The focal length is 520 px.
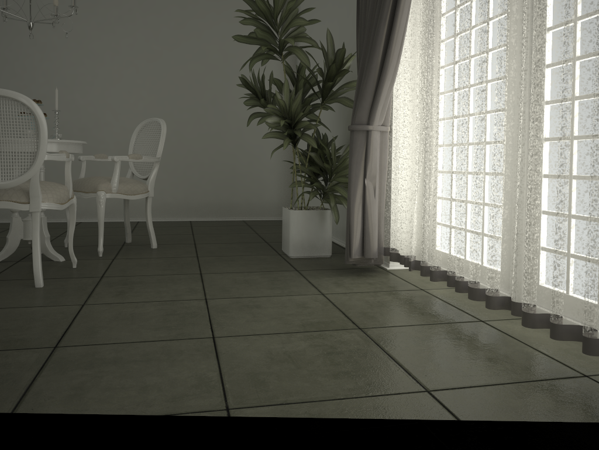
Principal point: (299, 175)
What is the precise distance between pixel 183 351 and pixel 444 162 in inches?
61.6

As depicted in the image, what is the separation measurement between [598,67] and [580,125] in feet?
0.72

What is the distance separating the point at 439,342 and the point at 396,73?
5.26ft

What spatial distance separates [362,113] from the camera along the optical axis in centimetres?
318

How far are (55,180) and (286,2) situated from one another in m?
3.59

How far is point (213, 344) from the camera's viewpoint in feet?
6.49

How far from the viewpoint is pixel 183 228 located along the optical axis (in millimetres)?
5370

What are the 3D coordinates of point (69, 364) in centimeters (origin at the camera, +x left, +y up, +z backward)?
(79, -64, -177)

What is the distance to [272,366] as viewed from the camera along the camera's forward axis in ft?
5.83

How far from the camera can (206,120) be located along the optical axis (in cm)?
613

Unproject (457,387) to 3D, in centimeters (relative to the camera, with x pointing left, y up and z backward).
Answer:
(-50, -67, -164)

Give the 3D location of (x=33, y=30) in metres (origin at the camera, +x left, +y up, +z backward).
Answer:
(2.93, 1.59, -5.68)

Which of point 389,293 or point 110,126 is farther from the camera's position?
point 110,126

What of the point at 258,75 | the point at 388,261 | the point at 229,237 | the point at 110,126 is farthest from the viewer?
the point at 110,126

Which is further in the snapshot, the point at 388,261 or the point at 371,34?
the point at 388,261

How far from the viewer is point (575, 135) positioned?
177cm

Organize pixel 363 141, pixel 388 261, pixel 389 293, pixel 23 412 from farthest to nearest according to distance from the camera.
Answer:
1. pixel 388 261
2. pixel 363 141
3. pixel 389 293
4. pixel 23 412

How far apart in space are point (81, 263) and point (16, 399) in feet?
6.80

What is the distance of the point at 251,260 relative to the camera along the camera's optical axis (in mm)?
3696

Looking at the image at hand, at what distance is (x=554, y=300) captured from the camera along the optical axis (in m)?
1.81

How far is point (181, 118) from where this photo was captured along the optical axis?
6.06m

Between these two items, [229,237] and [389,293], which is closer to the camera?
[389,293]

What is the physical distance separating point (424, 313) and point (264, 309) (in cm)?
76
